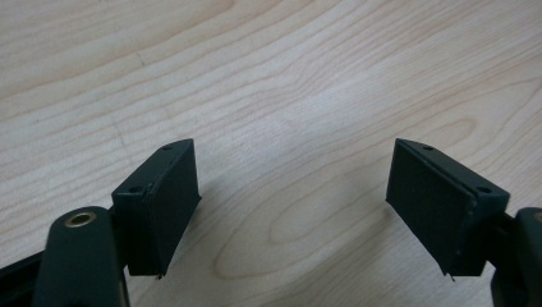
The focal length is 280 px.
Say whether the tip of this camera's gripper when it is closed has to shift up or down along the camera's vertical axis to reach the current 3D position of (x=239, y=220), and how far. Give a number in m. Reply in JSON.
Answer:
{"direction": "down", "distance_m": 0.023}

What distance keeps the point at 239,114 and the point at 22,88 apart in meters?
0.102

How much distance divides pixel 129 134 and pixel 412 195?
0.110 meters

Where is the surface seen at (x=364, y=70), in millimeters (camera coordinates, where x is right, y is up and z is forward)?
(46, 40, 135)

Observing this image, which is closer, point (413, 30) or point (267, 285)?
point (267, 285)

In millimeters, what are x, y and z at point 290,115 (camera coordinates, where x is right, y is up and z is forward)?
(9, 17, 123)

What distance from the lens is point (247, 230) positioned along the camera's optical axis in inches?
4.00

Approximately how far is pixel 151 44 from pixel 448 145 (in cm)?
14.8

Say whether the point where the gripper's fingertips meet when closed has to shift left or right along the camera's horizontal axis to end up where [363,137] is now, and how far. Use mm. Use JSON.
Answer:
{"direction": "right", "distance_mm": 30}

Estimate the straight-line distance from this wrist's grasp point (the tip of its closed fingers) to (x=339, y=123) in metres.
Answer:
0.027

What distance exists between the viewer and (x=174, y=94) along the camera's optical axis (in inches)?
5.01

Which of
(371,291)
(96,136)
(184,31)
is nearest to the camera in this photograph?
(371,291)

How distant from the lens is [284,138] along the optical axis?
0.388 feet

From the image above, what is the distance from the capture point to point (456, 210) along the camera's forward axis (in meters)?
0.066

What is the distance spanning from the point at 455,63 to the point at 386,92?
0.043 metres

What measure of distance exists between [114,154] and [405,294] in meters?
0.122

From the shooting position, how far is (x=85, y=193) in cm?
10.6

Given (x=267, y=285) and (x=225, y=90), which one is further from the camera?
(x=225, y=90)

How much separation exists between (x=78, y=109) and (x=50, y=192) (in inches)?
1.52

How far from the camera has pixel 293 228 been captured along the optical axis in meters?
0.102

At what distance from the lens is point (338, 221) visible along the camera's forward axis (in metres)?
0.104

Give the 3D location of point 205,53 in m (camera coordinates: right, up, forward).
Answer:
(-0.033, 0.050, 0.138)

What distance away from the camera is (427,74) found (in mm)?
135

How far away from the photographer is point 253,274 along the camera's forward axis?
95 mm

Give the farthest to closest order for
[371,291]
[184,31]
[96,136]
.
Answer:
1. [184,31]
2. [96,136]
3. [371,291]

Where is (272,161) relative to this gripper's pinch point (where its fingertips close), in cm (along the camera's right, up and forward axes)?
(-0.9, -0.1, 0.2)

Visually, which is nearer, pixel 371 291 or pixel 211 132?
pixel 371 291
